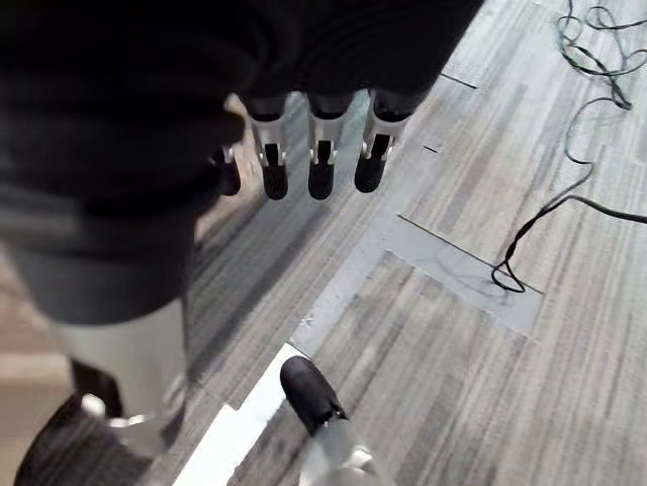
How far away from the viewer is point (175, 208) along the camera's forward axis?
61mm

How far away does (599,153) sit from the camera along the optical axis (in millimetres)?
714

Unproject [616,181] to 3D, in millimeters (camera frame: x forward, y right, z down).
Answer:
(690, 655, -173)

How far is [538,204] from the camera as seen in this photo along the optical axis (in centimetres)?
66.4

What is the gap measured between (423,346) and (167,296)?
1.837ft

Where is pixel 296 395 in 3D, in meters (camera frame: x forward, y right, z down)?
(0.508, -0.032, 0.215)

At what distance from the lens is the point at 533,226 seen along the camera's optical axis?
647 millimetres

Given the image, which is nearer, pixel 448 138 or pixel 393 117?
pixel 393 117

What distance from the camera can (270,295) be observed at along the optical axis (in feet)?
1.93

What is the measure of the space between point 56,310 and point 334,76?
78mm

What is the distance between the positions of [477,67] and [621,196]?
44.3 cm

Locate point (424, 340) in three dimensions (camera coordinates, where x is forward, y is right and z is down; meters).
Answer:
(0.565, 0.192, 0.142)

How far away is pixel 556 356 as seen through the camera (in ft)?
1.83

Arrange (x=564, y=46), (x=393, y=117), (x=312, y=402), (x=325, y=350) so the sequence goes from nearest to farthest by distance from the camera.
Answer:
(x=393, y=117), (x=312, y=402), (x=325, y=350), (x=564, y=46)

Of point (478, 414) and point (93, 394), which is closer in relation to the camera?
point (93, 394)

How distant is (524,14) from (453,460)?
1.12 meters

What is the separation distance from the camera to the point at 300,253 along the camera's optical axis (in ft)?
2.02

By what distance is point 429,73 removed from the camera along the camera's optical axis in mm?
87

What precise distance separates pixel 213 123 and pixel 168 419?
7.6cm

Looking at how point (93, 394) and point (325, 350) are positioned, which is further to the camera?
point (325, 350)

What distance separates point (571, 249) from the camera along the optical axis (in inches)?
24.81

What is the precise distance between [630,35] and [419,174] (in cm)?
81.1

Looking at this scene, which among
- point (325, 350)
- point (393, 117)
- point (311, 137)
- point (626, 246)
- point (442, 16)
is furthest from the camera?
point (626, 246)
